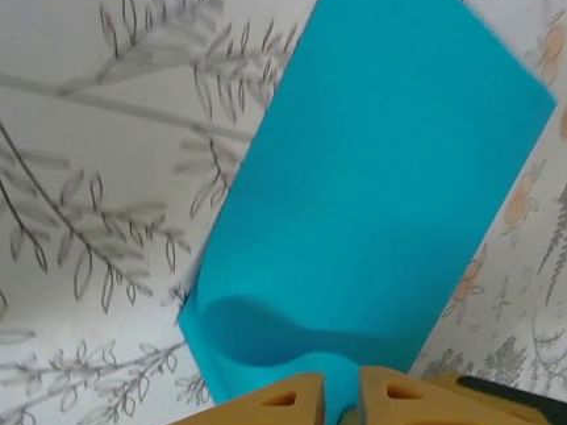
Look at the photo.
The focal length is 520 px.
Which is nearest the camera out of the sheet at pixel (376, 188) and pixel (108, 13)? Answer: pixel (108, 13)
i need the depth for pixel (83, 13) Answer: 8.6 cm
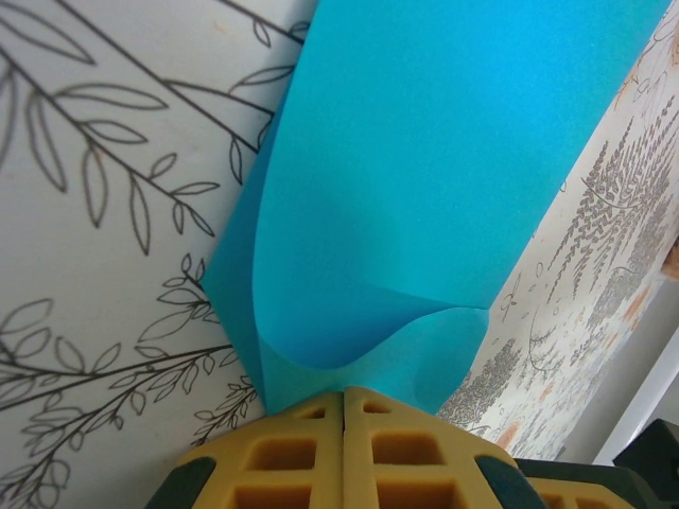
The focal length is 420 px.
Which is nearest the camera out of pixel (263, 317) and pixel (54, 130)? Answer: pixel (54, 130)
i need the depth for the curled sheet at pixel (424, 159) Answer: 7.6 cm
